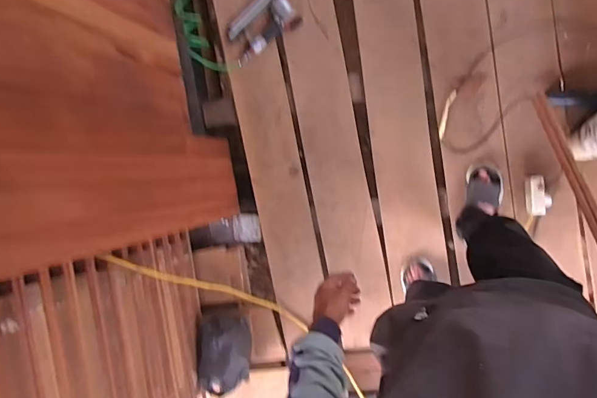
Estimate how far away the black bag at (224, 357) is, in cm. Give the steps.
Endpoints: (222, 307), (222, 396)
Real size ≈ 29.5 cm
Size in pixels = 396 - 307 = 89 px
Focal length ≈ 400 px
Depth = focal length * real size / size in pixels = 400 * 29.5 / 89 = 132.6 cm
